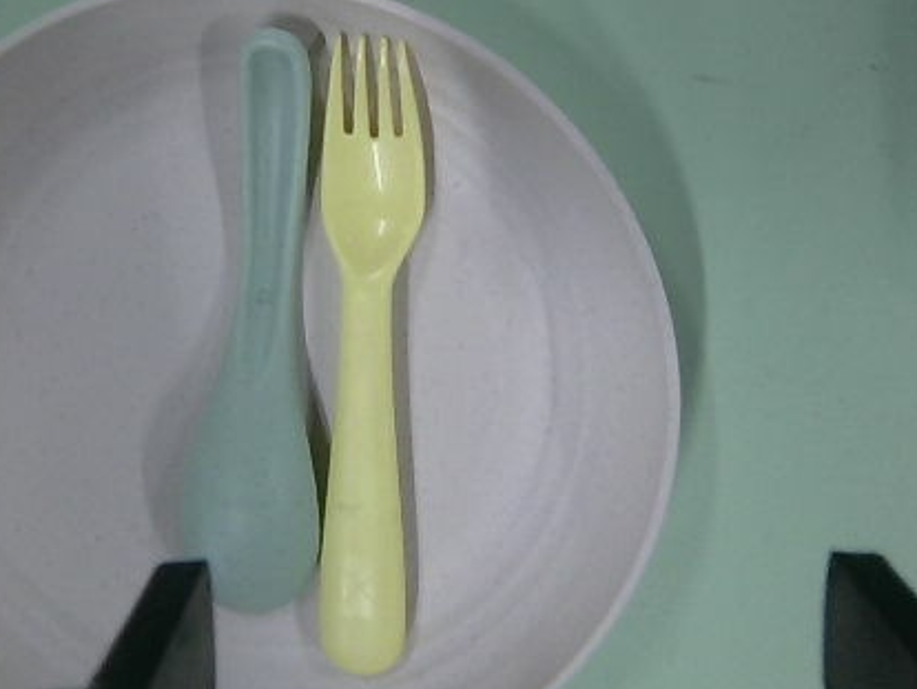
the plate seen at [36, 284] distance (gripper tips): 153 mm
in-hand camera vertical offset from the gripper axis to the fork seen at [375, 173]: 59 mm up
the fork ahead of fingertips along the gripper's axis: 91 mm
the fork L/R of the fingertips: left
